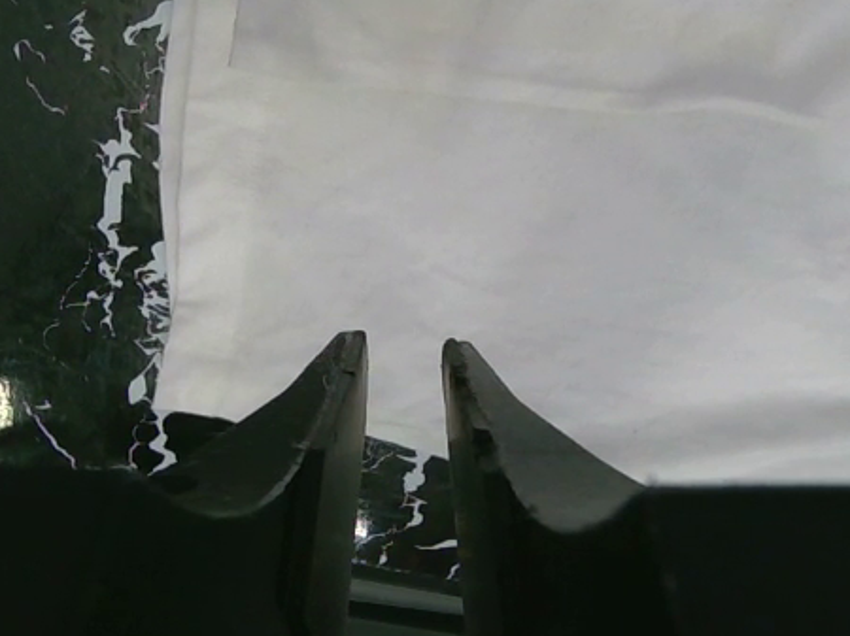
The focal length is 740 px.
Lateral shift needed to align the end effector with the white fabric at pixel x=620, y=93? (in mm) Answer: 59 mm to the right.
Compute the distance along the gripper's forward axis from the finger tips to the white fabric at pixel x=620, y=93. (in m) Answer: About 0.087 m.
